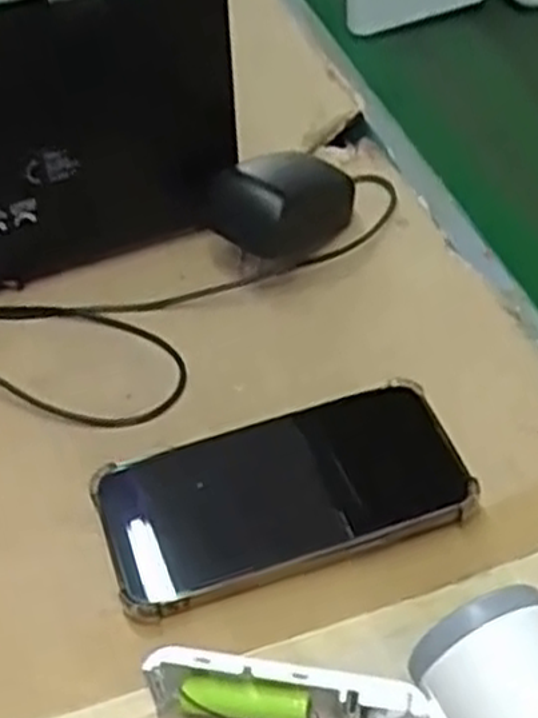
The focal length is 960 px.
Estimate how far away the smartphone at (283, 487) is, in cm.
42.7
